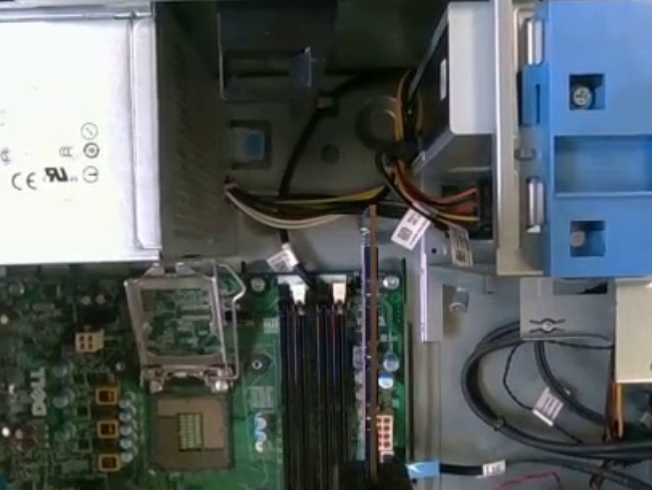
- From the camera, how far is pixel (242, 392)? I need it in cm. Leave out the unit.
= 34.2
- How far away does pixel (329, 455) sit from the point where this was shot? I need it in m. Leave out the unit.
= 0.336
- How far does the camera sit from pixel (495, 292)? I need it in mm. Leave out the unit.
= 352
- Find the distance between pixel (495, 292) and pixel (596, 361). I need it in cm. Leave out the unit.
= 6.7
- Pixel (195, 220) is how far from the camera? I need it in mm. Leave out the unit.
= 253
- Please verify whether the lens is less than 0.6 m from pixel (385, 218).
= Yes.
